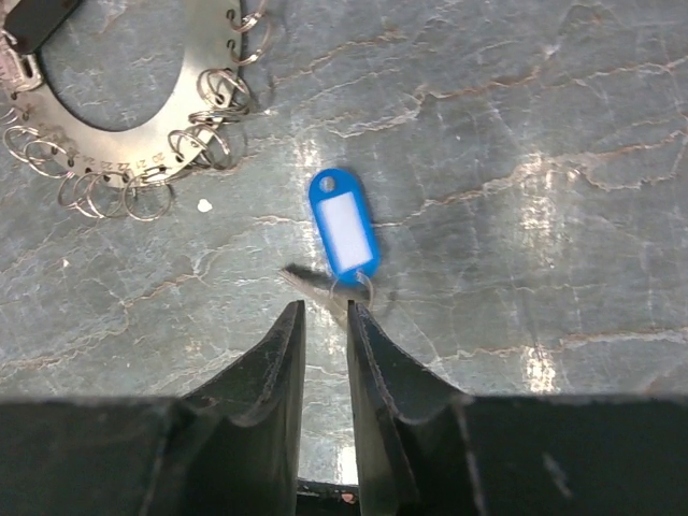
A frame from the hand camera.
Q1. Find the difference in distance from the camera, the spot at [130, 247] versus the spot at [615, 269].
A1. approximately 59mm

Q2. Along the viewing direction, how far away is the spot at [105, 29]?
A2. approximately 209mm

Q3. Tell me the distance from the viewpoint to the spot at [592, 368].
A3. approximately 190mm

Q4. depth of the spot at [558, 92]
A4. approximately 168mm

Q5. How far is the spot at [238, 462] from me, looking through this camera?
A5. approximately 49mm

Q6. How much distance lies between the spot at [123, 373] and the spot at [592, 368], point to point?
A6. approximately 240mm

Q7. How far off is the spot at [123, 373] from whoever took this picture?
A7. approximately 262mm

